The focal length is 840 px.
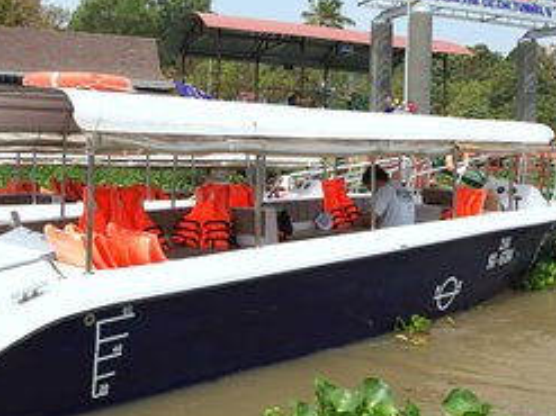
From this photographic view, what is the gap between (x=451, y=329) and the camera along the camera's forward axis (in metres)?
7.72

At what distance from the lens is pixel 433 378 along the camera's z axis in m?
6.17

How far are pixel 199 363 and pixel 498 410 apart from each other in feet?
6.45

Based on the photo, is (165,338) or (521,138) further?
(521,138)

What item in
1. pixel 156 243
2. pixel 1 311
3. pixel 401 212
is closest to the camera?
pixel 1 311

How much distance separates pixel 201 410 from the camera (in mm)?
5310

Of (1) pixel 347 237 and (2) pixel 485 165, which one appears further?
(2) pixel 485 165

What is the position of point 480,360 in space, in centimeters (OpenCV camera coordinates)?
(161, 120, 669)

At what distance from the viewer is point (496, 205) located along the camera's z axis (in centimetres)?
930

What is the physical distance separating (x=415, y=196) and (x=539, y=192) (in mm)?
1764

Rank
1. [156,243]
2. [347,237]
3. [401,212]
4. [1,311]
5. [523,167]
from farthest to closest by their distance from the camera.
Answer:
[523,167] > [401,212] > [347,237] > [156,243] > [1,311]

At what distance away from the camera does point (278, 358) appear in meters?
6.24

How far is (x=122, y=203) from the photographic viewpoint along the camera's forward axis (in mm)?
6777

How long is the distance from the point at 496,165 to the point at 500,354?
3937 mm

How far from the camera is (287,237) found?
7.60 m

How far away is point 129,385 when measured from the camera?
5.23m

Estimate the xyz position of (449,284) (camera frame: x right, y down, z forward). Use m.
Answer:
(1.60, 0.71, 7.86)

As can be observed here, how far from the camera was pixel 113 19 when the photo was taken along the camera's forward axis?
143ft

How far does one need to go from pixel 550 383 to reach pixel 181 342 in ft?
8.89

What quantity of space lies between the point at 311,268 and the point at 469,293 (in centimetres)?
290

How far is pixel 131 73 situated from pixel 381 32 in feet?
31.1

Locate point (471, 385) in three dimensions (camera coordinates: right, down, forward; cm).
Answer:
(138, 125, 602)
